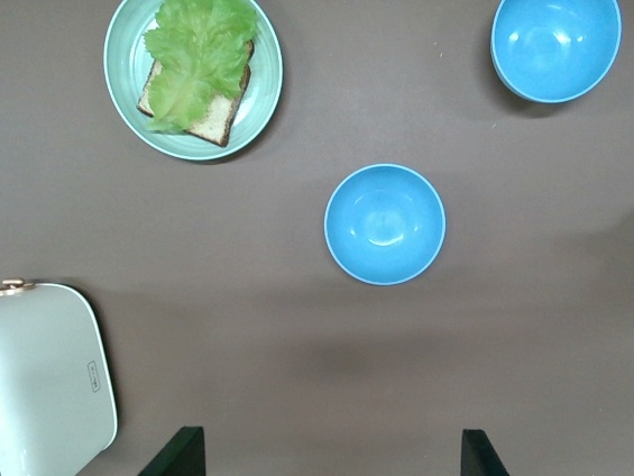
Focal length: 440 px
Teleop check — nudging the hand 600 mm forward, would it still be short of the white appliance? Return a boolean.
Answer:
false
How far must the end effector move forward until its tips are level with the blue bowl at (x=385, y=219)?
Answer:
368 mm
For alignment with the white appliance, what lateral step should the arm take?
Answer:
left: 315 mm
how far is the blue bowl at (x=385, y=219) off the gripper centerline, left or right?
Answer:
right: 37 mm
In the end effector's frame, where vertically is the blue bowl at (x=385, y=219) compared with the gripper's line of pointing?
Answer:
up: 96 mm
